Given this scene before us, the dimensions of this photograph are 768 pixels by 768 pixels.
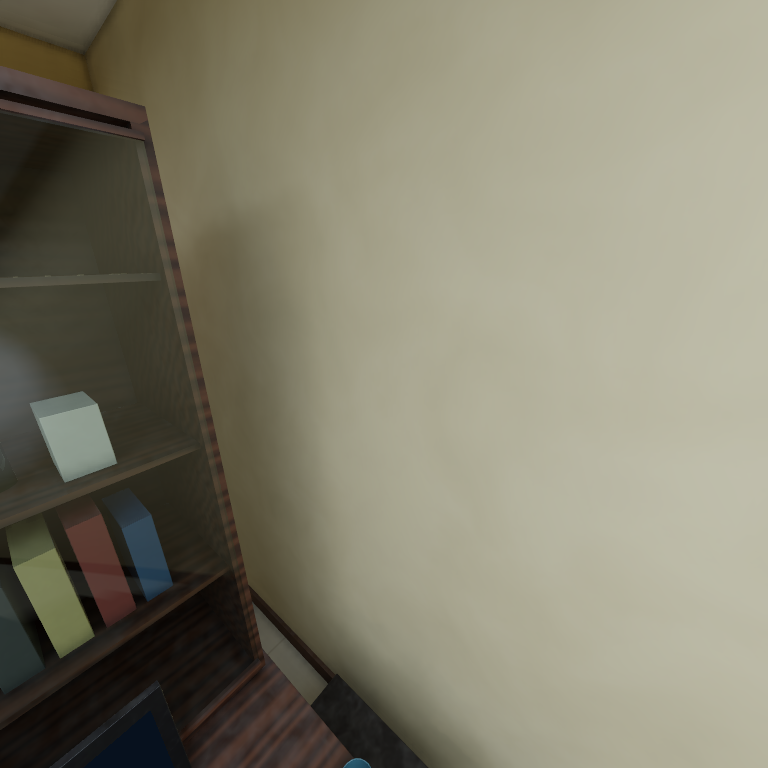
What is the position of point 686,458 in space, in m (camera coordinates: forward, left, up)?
(0.548, -0.492, -0.121)

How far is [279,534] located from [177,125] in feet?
5.784

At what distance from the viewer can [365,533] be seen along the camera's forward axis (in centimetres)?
118.9

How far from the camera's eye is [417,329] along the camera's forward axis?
81.2 centimetres

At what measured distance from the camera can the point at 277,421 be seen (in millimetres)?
1368

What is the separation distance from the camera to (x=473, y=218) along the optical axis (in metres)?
0.658

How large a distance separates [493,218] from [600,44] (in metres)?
0.253

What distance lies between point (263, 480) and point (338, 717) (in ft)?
3.110

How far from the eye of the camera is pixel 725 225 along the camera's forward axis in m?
0.452

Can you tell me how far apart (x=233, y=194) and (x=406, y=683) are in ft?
6.198

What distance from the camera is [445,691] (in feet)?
3.758

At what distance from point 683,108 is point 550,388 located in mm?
434

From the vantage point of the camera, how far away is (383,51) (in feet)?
2.230

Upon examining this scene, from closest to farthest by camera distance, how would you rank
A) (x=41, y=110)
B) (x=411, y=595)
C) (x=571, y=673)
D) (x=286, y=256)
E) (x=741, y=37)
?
(x=741, y=37) < (x=41, y=110) < (x=571, y=673) < (x=286, y=256) < (x=411, y=595)

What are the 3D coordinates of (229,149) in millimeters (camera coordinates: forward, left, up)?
(1081, 496, 753)

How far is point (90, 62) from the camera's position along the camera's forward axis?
155.5 cm

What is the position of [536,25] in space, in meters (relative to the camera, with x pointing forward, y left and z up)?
(0.519, -0.235, 0.552)

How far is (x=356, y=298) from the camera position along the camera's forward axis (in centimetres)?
91.0

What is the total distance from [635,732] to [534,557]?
419 mm

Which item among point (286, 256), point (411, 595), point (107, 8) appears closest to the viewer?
point (286, 256)

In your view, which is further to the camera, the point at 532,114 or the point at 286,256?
the point at 286,256

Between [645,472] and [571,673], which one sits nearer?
[645,472]

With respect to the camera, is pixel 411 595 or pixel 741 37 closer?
pixel 741 37
